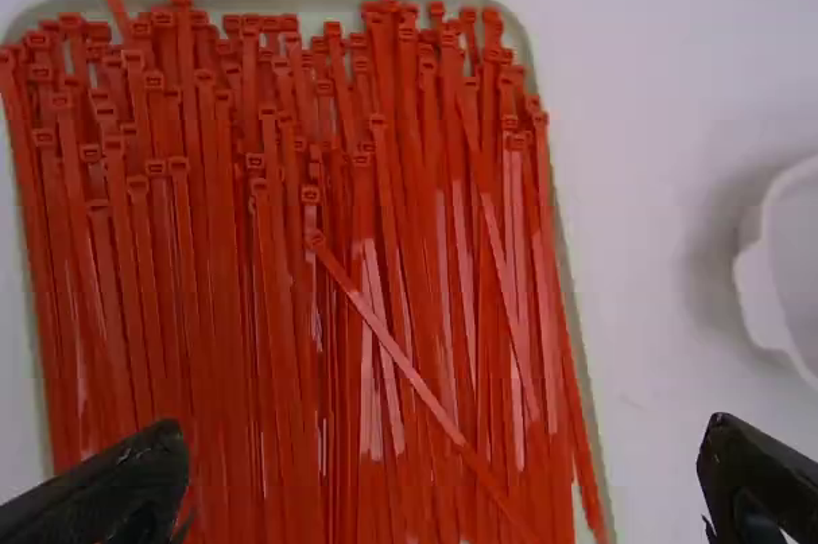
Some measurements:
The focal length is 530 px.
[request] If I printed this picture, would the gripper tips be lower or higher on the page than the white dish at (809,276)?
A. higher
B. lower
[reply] B
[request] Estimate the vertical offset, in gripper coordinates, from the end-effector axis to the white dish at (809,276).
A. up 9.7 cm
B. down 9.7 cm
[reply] B
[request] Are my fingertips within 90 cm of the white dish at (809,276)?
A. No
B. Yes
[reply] B
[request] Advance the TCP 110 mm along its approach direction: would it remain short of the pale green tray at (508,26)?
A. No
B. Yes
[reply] B
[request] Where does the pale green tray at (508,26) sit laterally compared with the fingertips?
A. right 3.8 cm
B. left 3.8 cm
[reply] A
